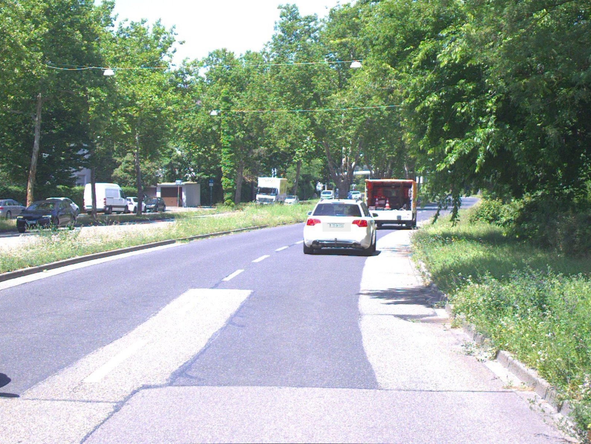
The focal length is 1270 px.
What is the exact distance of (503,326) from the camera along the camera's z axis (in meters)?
12.5

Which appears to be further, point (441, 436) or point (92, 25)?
point (92, 25)

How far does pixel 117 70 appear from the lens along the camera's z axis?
69.2 metres

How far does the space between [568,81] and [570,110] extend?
76cm

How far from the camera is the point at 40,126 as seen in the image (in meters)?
70.3

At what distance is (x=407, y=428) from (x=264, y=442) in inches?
38.7

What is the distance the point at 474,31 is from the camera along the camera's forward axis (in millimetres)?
27860

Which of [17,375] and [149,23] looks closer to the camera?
[17,375]

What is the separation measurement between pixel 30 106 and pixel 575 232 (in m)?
46.7

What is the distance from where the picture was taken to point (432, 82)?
1159 inches

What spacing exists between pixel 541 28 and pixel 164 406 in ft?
60.7

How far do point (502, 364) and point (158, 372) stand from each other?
3.06 meters

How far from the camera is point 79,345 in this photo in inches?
470

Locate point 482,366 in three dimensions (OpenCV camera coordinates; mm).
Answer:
(1633, 1253, 11074)

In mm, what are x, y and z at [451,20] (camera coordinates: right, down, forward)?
(3745, -4808, 30492)

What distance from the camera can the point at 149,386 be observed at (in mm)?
9574

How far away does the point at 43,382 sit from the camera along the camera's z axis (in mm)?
9735

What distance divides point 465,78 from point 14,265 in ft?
43.1

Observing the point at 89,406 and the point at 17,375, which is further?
the point at 17,375

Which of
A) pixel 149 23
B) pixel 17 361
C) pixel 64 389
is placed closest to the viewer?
pixel 64 389

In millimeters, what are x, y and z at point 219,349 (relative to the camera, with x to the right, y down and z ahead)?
(-715, 1189, 11948)

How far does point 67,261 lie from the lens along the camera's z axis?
24.3 m

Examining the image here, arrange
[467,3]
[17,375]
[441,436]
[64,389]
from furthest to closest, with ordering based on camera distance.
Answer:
[467,3] > [17,375] > [64,389] > [441,436]
